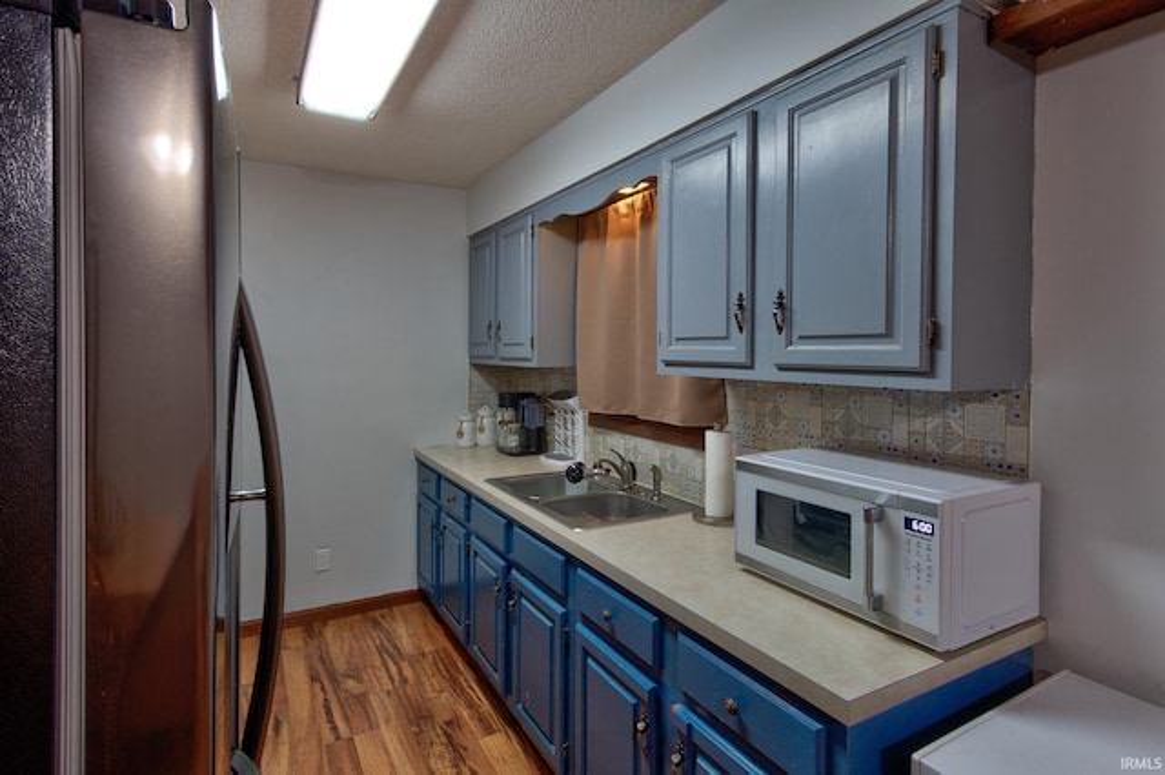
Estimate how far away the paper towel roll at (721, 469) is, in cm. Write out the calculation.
Edges: (718, 429), (718, 519)
True span ≈ 28.6 cm
Apparent span = 519 - 429 = 90 px
Focal length ≈ 630 px
Distance from the camera = focal length · true span / apparent span = 630 · 28.6 / 90 = 200.2 cm
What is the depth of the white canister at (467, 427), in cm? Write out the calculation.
Edges: (466, 411), (466, 447)
True span ≈ 20.3 cm
Apparent span = 447 - 411 = 36 px
Distance from the camera = focal length · true span / apparent span = 630 · 20.3 / 36 = 355.2 cm
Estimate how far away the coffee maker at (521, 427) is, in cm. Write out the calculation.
Edges: (521, 392), (521, 455)
True span ≈ 33.6 cm
Apparent span = 455 - 392 = 63 px
Distance from the camera = focal length · true span / apparent span = 630 · 33.6 / 63 = 336.0 cm
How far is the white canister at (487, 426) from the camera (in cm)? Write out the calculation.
Edges: (485, 405), (485, 446)
True span ≈ 23.5 cm
Apparent span = 446 - 405 = 41 px
Distance from the camera = focal length · true span / apparent span = 630 · 23.5 / 41 = 361.1 cm
